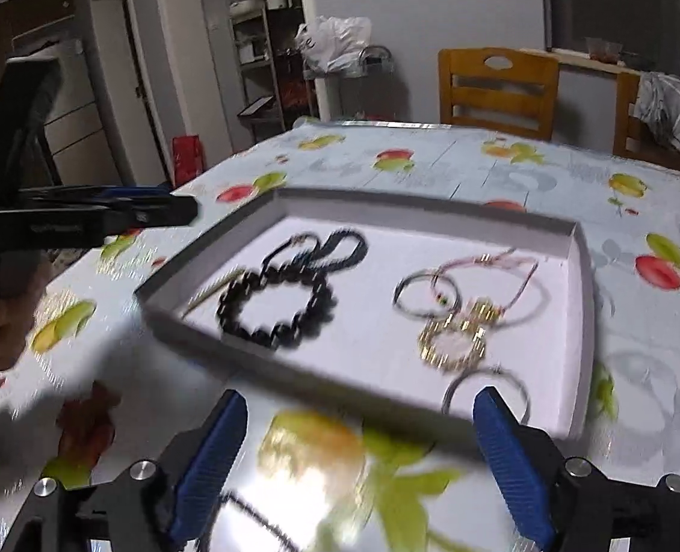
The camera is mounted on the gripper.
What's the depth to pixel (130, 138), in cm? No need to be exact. 288 cm
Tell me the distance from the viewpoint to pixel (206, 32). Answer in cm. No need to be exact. 202 cm
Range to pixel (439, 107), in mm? 1181 mm
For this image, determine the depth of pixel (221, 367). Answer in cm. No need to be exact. 23 cm
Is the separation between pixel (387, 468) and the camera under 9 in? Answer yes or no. yes
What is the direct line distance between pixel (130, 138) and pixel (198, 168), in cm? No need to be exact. 132 cm
